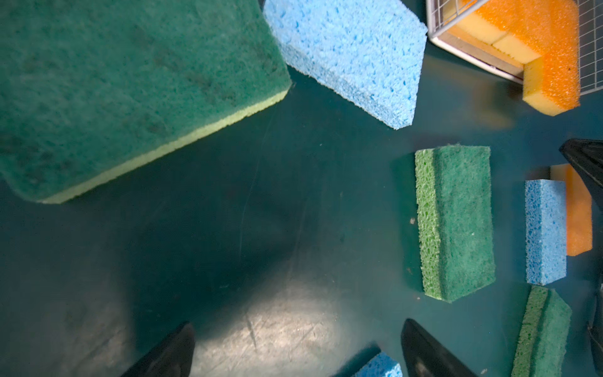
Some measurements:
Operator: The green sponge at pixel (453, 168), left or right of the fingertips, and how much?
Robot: 118 millimeters right
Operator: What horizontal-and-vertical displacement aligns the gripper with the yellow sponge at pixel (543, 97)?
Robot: 237 millimeters right, 79 millimeters up
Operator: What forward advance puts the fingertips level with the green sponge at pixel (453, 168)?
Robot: around 92 millimeters
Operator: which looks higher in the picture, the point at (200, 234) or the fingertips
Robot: the point at (200, 234)
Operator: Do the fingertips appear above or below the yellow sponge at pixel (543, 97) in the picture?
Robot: below
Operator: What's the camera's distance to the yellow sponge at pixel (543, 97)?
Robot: around 204 millimeters
